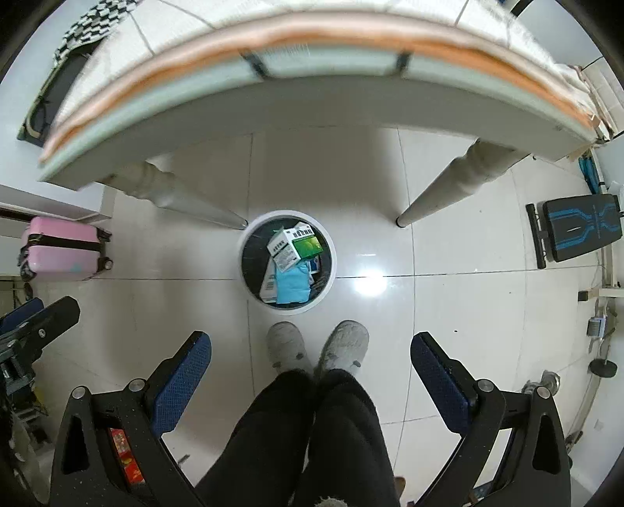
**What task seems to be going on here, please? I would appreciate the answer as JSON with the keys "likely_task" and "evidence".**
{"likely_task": "putting items into a bin, or possibly picking them out of it", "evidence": "open gripper jaws are held near a round bin that contains packaging, though neither jaw is holding anything"}

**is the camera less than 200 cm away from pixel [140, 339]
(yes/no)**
Yes.

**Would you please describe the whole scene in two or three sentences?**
The view looks down at a shiny, pale tiled floor, where a person in dark trousers and light grey shoes stands facing a round bin holding a carton and a blue item. A table with a curved edge and pale turned legs spans the top of the view, and dark gripper jaws with blue pads reach in from the bottom. A pink suitcase stands on the left, and a black board-like object with blue markings is on the right.

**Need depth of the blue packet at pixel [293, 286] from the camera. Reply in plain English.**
Measured from the camera, the blue packet at pixel [293, 286] is 56.9 cm away.

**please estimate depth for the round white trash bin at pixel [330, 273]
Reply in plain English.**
The camera sees the round white trash bin at pixel [330, 273] at a depth of 55.8 cm.

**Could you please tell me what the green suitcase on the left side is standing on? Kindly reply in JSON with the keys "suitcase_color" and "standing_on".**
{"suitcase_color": "pink, not green", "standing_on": "the tiled floor"}

